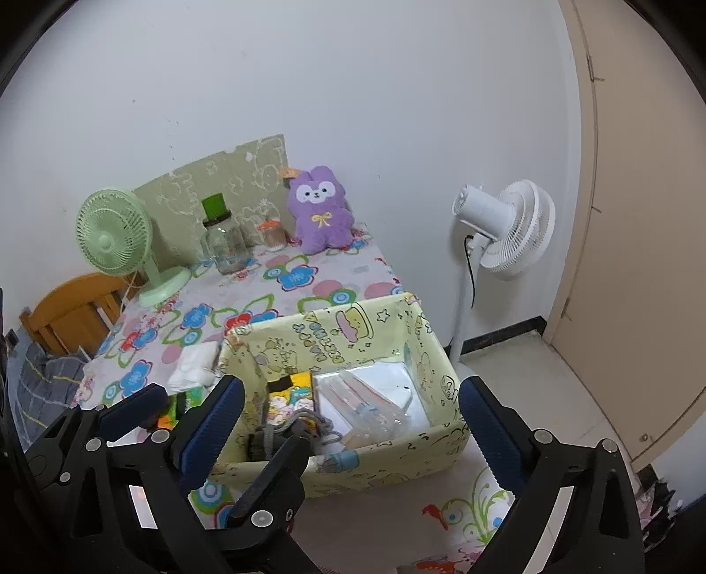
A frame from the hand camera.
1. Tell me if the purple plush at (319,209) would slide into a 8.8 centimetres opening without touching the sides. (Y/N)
N
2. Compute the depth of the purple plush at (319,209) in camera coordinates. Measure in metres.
It's about 0.575 metres away.
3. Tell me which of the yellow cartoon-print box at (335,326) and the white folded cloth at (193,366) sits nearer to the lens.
The yellow cartoon-print box, I think.
